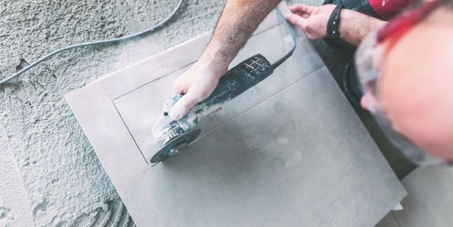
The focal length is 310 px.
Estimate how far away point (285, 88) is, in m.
0.775
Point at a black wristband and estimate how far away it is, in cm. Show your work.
Position in the image: (334, 23)
Opposite edges: (332, 38), (337, 4)
Apparent span = √((337 − 332)² + (38 − 4)²) = 34 px
Real span ≈ 8.4 cm
Distance from the camera = focal length × real span ÷ apparent span = 310 × 8.4 ÷ 34 = 76.6 cm
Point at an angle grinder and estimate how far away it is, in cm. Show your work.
Position in the image: (210, 104)
Opposite edges: (150, 160), (294, 37)
Apparent span = √((294 − 150)² + (160 − 37)²) = 189 px
Real span ≈ 38.1 cm
Distance from the camera = focal length × real span ÷ apparent span = 310 × 38.1 ÷ 189 = 62.5 cm
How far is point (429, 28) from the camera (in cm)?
34.3
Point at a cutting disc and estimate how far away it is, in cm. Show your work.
Position in the image: (174, 144)
Opposite edges: (151, 161), (200, 129)
Apparent span = √((200 − 151)² + (161 − 129)²) = 59 px
Real span ≈ 11.5 cm
Distance from the camera = focal length × real span ÷ apparent span = 310 × 11.5 ÷ 59 = 60.4 cm
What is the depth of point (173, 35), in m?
0.825
